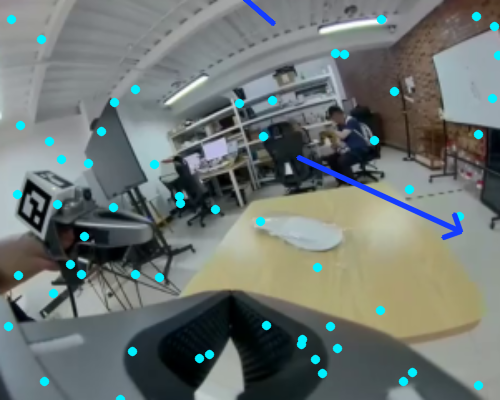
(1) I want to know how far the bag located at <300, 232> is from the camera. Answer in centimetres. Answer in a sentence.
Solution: The bag located at <300, 232> lies at roughly 44 cm from the camera.
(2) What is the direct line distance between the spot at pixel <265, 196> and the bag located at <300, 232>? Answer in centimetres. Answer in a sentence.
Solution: distance from the spot at pixel <265, 196> to the bag located at <300, 232> is roughly 267 cm
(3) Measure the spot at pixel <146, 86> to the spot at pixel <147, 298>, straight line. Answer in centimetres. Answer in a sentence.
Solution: Taking depth into account, the spot at pixel <146, 86> and the spot at pixel <147, 298> are 382 cm apart.
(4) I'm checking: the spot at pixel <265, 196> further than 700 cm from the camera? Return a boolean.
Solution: false
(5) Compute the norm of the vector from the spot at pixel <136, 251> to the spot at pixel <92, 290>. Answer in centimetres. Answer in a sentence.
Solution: In the real scene, the spot at pixel <136, 251> and the spot at pixel <92, 290> are separated by 90 cm, point to point.
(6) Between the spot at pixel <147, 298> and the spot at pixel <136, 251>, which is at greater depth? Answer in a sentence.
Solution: As for the spot at pixel <147, 298> and the spot at pixel <136, 251>, the farther away is the spot at pixel <136, 251>.
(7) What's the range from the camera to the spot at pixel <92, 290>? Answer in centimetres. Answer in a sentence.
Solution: The estimated depth of the spot at pixel <92, 290> from the camera is 149 cm.
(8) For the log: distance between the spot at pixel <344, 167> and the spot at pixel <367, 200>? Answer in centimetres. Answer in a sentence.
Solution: The estimated distance from the spot at pixel <367, 200> to the spot at pixel <344, 167> is 187 cm.
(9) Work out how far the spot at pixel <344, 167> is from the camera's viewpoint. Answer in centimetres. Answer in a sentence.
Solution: The range from the camera to the spot at pixel <344, 167> is 211 cm.
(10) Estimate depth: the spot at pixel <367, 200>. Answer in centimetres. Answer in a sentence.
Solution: Looking through the camera, the spot at pixel <367, 200> is about 52 cm away.
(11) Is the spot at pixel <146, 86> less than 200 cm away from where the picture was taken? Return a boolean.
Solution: false
